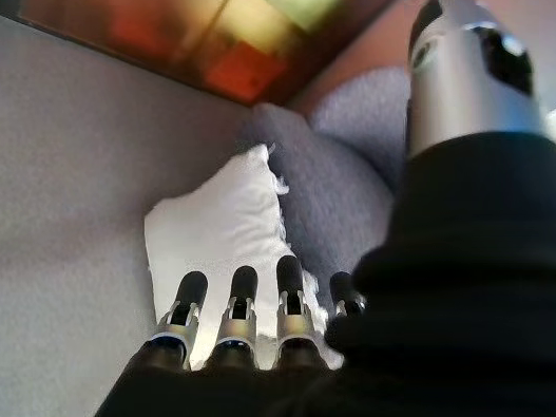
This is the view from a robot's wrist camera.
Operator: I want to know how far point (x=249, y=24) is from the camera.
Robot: About 120 cm
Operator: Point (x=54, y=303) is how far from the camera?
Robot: About 62 cm
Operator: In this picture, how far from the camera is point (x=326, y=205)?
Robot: About 75 cm
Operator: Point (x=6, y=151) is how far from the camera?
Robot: About 68 cm
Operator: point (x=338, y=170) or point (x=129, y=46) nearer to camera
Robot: Point (x=338, y=170)
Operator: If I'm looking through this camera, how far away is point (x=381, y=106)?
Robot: About 98 cm
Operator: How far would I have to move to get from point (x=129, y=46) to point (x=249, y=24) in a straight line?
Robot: About 44 cm
